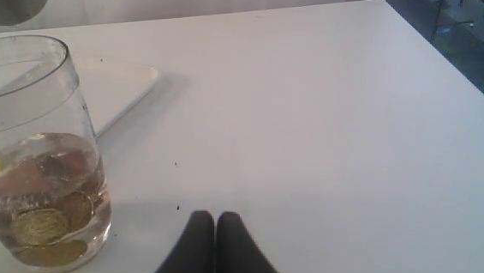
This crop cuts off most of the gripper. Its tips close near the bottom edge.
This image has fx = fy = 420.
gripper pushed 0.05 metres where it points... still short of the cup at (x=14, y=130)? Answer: Yes
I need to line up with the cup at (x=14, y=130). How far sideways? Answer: My estimate is 101 millimetres to the left.
